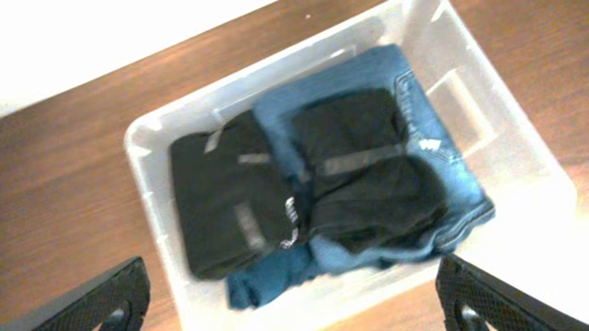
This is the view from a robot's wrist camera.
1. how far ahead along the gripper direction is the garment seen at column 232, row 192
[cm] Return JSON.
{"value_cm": 18.9}
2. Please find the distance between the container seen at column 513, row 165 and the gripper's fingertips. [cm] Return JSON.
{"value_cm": 33.7}
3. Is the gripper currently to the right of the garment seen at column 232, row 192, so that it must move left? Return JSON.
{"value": true}
